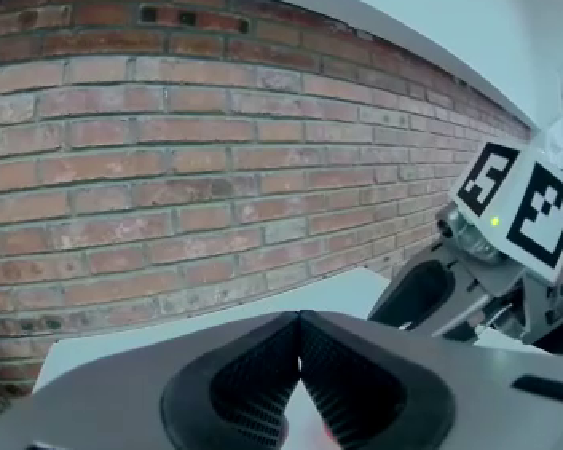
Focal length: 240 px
**Let me know whether the spot at pixel [334, 276] is farther from the camera than 100 cm.**
Nope.

**Range to the spot at pixel [396, 348]?**
About 7.6 cm.

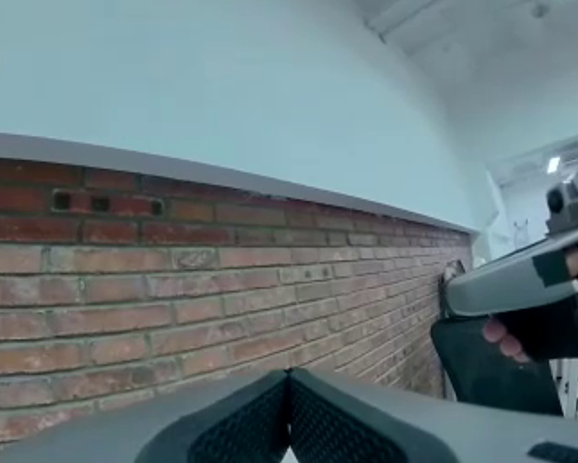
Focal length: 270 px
**Let me know whether the spot at pixel [35, 271] is farther from the camera than 20 cm.**
Yep.

**Range to the spot at pixel [532, 302]?**
About 11.4 cm.

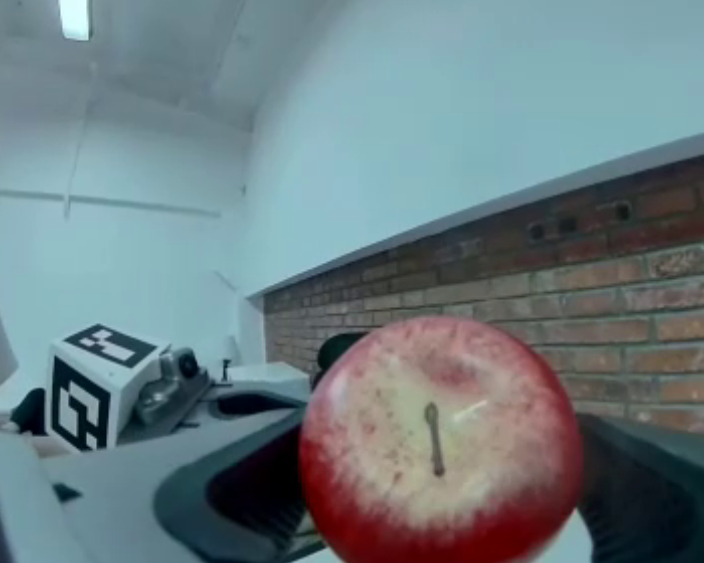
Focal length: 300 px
**Let me know whether the spot at pixel [190, 232] is farther from the camera than 110 cm.**
Yep.

**Range to the spot at pixel [624, 159]?**
About 32.6 cm.

